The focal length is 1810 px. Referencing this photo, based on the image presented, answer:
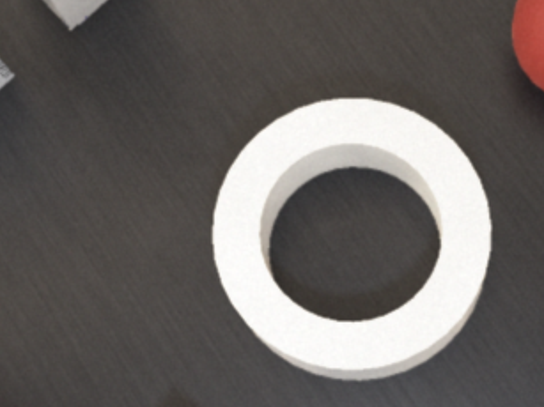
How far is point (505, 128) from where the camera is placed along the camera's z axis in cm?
81.0

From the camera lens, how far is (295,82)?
0.822 m

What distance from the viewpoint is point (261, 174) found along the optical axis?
76.6 cm

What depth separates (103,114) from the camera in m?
0.827

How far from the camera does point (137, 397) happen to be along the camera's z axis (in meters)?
0.801
